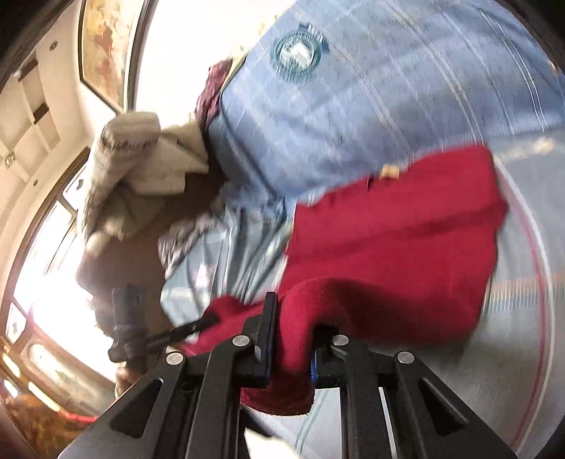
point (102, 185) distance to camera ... 18.6 inches
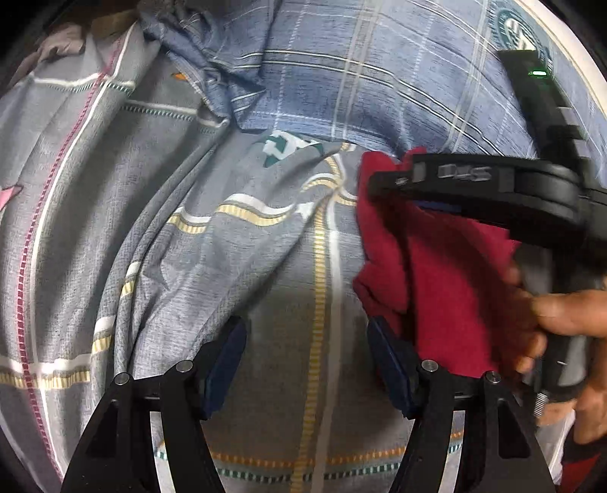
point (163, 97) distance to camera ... 6.2 inches
